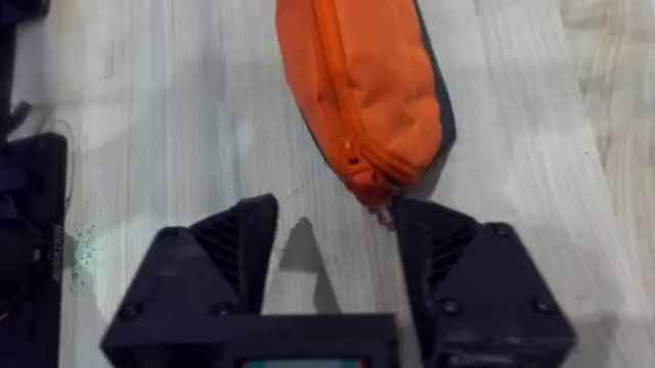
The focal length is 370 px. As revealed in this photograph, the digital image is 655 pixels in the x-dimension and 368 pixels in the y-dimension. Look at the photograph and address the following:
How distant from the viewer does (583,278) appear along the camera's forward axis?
0.657ft

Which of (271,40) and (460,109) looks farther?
(271,40)

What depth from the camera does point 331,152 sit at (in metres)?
0.180

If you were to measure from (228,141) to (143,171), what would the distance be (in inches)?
2.95

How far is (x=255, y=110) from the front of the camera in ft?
0.896

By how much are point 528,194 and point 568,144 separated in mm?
37

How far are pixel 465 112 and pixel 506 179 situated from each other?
47 mm

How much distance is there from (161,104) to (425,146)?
0.216m

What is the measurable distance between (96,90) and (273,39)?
16.4cm

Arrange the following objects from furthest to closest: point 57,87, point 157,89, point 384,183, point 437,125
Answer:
1. point 57,87
2. point 157,89
3. point 437,125
4. point 384,183

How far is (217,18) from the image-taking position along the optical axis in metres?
0.298

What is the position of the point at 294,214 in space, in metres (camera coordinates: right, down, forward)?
(-0.025, 0.024, 0.251)

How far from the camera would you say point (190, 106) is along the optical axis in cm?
28.9

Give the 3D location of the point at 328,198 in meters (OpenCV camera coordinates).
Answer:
(-0.002, 0.013, 0.246)

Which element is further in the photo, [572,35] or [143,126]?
[143,126]

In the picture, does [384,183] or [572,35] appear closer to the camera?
[384,183]

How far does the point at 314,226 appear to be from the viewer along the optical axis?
0.245 metres

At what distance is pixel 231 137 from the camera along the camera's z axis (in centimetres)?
27.4

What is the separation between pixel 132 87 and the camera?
0.308m

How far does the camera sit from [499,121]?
22.6 cm

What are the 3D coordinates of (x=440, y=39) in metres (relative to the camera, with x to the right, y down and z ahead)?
(0.071, -0.092, 0.245)

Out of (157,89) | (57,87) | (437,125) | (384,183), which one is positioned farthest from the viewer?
(57,87)

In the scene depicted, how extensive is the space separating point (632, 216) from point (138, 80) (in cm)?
35.2
